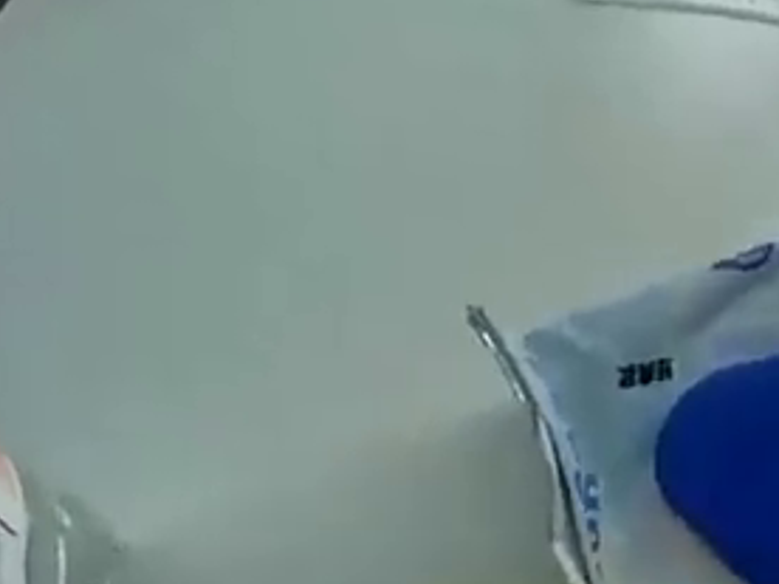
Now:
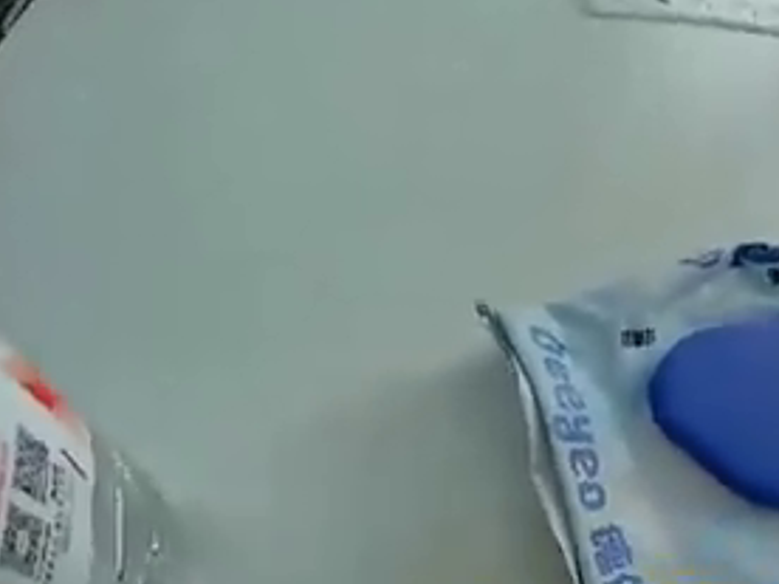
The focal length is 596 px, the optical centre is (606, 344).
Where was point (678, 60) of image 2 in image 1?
[676, 51]
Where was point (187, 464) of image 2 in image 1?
[149, 506]
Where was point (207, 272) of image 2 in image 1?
[168, 290]
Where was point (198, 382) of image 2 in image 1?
[159, 413]
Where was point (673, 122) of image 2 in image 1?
[673, 116]
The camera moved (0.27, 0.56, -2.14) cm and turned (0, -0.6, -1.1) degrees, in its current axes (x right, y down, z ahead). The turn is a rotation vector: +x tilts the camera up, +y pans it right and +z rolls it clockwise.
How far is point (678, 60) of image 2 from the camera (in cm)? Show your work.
Same point in image 1: (676, 51)
Lens distortion: too large to triangulate
Depth: about 31.9 cm
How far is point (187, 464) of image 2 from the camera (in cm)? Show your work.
Same point in image 1: (149, 506)
Lens distortion: too large to triangulate
Depth: about 14.6 cm
